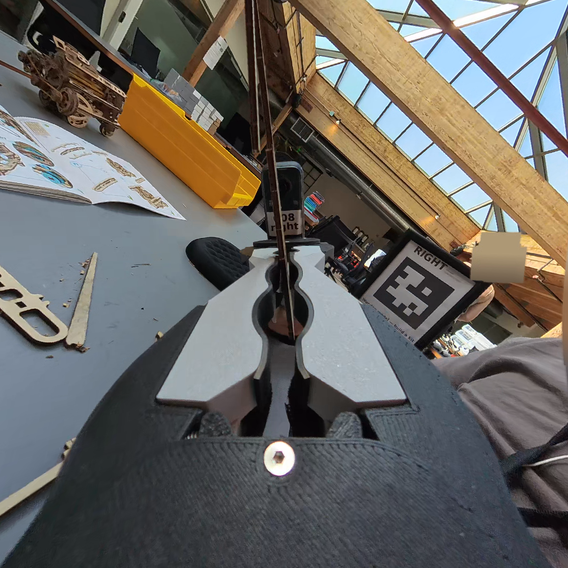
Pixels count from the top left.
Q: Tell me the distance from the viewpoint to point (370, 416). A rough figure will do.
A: 6 centimeters.
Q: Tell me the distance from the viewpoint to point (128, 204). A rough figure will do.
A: 32 centimeters.
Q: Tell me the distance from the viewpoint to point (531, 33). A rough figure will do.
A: 434 centimeters.
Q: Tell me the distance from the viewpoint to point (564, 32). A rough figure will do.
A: 401 centimeters.
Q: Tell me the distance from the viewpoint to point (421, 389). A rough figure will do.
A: 7 centimeters.
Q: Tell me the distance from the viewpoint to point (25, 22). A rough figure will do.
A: 324 centimeters.
